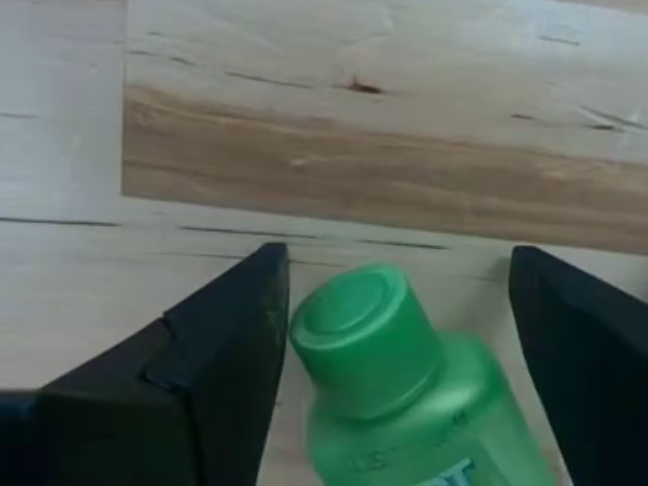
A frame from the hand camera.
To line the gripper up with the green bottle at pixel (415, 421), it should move 0.1cm right and 1.6cm down.
